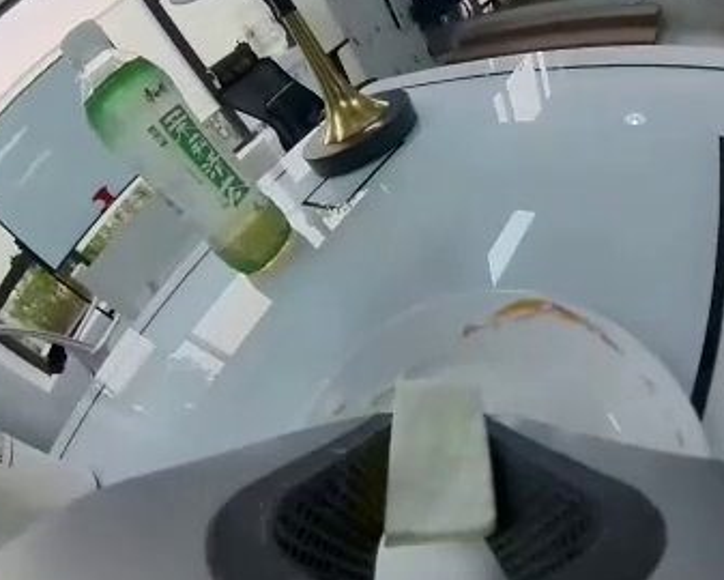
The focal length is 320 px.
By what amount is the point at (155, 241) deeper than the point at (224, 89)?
0.58 m
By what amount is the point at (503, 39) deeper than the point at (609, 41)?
0.81 m
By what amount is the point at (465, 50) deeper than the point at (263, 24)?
0.68 m
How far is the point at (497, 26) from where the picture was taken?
2.26 m
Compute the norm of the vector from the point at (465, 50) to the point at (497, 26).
0.42 m
